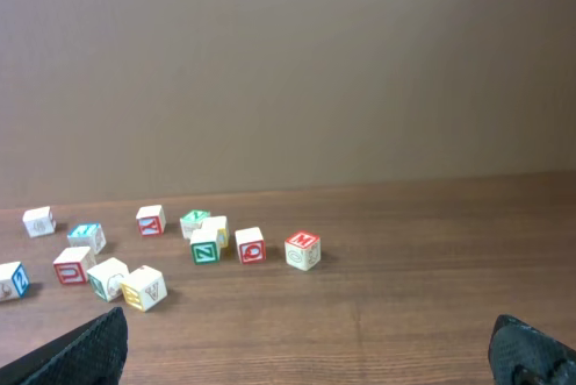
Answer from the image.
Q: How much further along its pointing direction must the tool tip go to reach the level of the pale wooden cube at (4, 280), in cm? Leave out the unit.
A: 24.4
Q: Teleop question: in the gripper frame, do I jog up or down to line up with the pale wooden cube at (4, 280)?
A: down
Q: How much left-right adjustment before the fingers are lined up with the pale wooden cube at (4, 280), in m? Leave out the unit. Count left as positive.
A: 0.322
